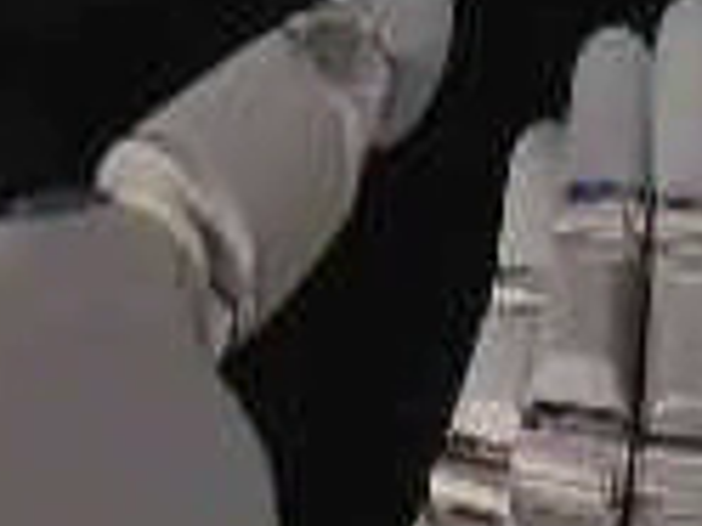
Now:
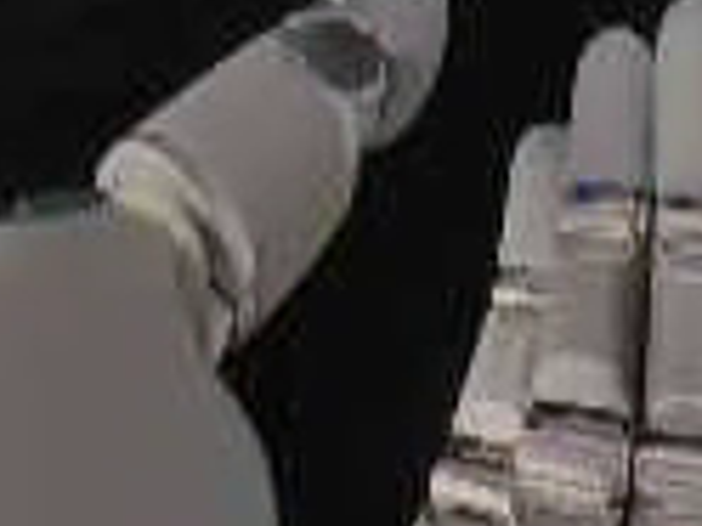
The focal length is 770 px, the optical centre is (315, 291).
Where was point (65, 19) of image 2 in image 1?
out of view
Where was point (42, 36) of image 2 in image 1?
out of view
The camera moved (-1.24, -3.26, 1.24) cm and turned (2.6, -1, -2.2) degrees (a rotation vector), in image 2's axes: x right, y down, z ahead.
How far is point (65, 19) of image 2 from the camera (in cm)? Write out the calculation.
In image 1: out of view, so can't triangulate
Depth ≈ 87.2 cm
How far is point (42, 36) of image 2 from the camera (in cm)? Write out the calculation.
In image 1: out of view, so can't triangulate
Depth ≈ 87.7 cm
